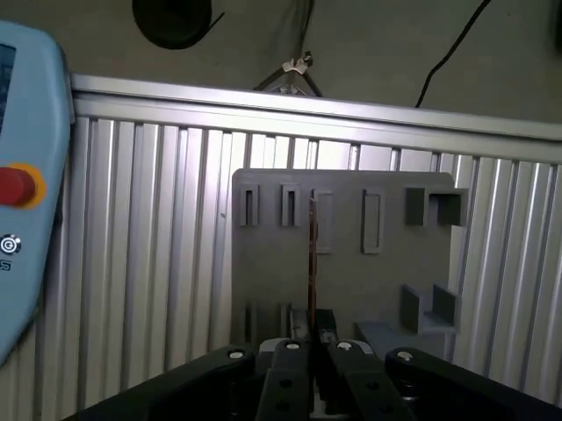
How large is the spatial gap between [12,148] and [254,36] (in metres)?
0.949

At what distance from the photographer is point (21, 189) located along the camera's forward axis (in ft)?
0.855

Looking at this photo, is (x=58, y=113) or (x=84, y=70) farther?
(x=84, y=70)

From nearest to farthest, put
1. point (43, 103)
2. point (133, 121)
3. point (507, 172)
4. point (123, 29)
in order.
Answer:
point (43, 103)
point (133, 121)
point (507, 172)
point (123, 29)

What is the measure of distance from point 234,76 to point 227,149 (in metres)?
0.849

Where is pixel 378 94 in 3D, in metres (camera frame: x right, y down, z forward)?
(0.308, -0.383, 1.103)

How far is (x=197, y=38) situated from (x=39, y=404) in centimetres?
102.3

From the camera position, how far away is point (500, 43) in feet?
3.659

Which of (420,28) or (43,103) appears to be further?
(420,28)

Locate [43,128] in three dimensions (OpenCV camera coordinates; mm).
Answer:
(-189, -68, 273)

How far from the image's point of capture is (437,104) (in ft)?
3.677

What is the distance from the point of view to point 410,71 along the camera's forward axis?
110.3cm

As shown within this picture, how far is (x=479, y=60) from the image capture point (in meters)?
1.116

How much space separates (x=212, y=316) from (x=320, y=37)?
3.320 feet

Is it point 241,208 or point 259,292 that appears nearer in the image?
point 241,208

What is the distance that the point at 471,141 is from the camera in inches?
13.01

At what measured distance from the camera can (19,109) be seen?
27.1cm

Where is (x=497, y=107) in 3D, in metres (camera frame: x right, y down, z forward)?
(0.714, -0.353, 1.135)

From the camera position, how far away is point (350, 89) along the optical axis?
43.16 inches

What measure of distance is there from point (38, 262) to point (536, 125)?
1.536ft

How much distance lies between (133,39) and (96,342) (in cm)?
102.2

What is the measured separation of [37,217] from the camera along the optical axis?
11.02 inches

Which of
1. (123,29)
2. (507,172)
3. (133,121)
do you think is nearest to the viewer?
(133,121)
